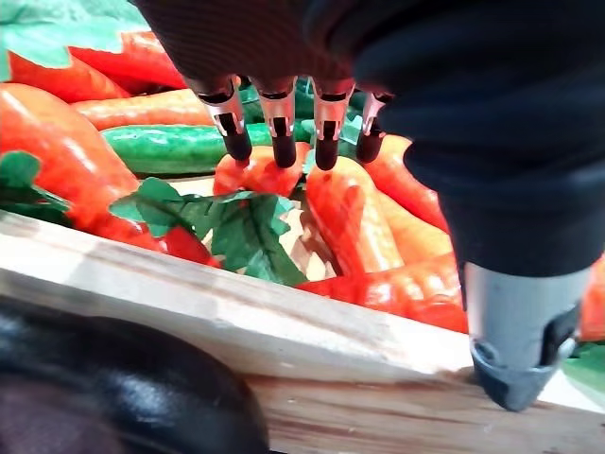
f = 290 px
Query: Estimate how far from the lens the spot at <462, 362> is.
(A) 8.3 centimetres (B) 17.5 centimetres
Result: A
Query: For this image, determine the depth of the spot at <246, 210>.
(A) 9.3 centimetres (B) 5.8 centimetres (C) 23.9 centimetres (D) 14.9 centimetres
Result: D
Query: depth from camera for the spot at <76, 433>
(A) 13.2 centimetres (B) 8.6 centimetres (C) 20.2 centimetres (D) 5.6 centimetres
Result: D
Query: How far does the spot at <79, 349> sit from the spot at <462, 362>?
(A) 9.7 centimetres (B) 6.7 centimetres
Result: A
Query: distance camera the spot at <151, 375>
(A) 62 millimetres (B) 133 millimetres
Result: A
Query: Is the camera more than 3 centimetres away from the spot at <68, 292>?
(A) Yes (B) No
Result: A
